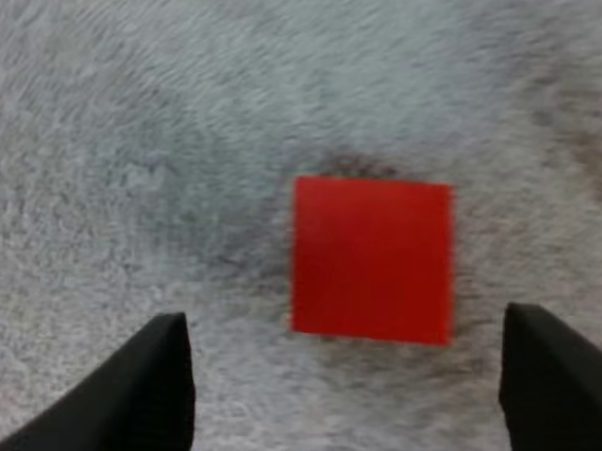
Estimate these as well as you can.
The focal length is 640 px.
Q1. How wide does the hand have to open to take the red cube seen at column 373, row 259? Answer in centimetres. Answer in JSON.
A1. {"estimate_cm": 3.9}

